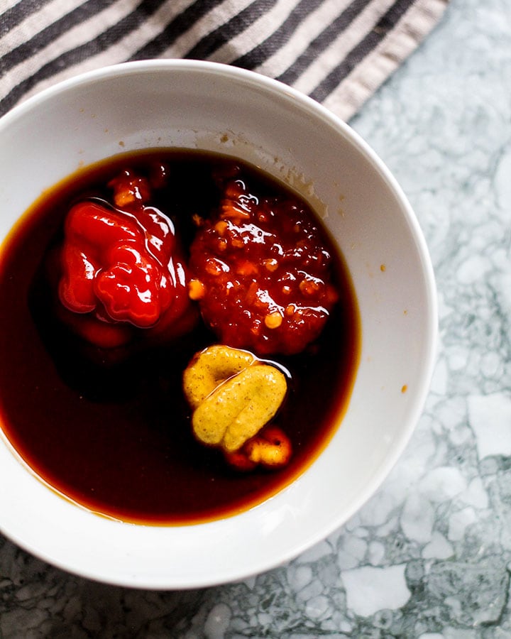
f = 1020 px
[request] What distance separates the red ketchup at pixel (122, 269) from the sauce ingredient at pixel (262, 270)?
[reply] Roughly 39 millimeters in a straight line.
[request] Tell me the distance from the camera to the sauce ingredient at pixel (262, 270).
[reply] That's 289 millimeters.
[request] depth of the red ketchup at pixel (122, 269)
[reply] It's roughly 280 millimeters from the lens.
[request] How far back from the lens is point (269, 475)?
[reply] 292 millimeters or so.
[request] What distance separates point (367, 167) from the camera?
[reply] It's roughly 270 millimeters from the lens.
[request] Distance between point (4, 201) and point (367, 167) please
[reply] Straight line: 101 millimeters.
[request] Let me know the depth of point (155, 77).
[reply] Somewhere near 272 millimeters.
